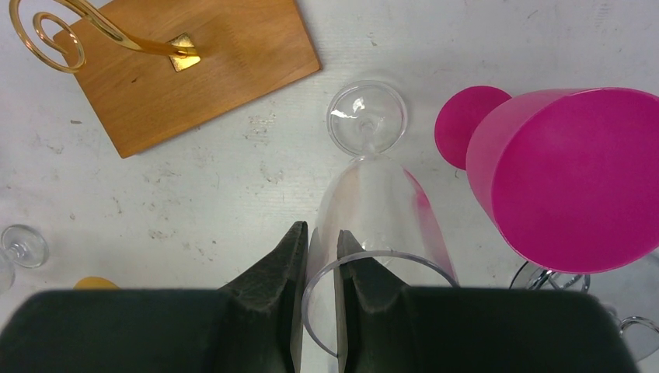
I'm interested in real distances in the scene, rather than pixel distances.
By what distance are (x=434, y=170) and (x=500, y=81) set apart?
0.093 metres

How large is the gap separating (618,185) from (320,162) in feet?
0.726

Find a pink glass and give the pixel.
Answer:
(559, 179)

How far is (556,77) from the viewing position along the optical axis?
0.279 m

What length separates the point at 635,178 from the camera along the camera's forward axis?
0.509 feet

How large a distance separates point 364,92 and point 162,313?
289 millimetres

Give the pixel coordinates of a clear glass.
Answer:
[381, 202]

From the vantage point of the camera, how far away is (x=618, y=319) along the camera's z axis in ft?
1.046

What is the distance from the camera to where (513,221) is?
0.517 ft

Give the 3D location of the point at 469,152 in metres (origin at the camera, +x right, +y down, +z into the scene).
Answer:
(0.080, -0.019, 0.190)

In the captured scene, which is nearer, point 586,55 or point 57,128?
point 586,55

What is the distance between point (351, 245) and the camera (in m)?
0.102

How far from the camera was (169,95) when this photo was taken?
29.9cm

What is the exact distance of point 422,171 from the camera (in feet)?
1.036

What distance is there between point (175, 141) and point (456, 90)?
26.9 cm

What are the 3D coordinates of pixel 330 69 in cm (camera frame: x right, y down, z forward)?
(0.3, -10.2, 29.6)

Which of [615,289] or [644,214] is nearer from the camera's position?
[644,214]

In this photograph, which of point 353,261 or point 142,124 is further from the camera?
point 142,124

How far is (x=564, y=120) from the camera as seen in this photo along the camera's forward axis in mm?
144
